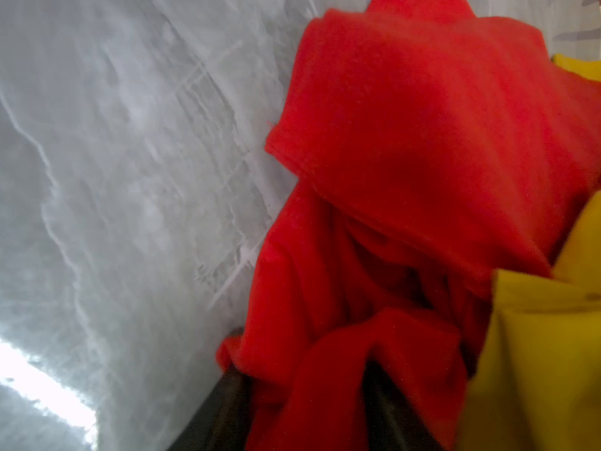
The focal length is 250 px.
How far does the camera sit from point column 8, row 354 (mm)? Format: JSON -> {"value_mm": 71}
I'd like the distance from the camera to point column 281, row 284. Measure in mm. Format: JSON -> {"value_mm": 88}
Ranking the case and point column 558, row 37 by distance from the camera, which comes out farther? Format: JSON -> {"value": null}
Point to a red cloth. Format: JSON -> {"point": [372, 351]}
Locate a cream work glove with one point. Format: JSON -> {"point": null}
